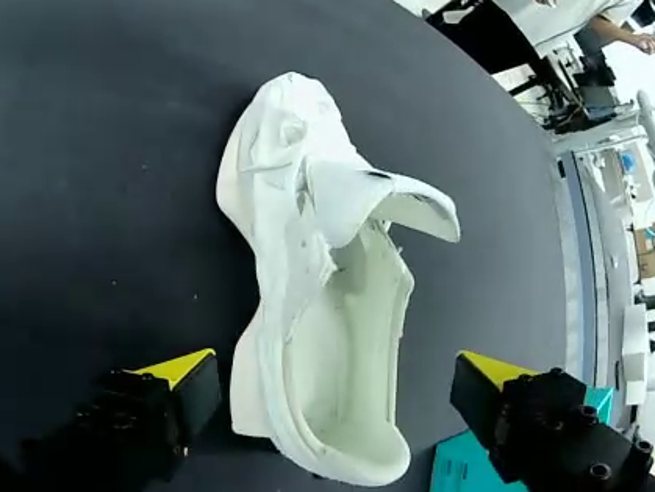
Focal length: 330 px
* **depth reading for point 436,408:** 32.3 centimetres
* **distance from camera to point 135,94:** 20.8 centimetres
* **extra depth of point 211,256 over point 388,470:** 8.5 centimetres
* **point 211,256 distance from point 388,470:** 18.0 centimetres
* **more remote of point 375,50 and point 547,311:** Point 547,311
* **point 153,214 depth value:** 20.9 centimetres
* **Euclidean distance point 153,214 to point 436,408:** 33.6 centimetres
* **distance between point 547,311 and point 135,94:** 70.7 centimetres
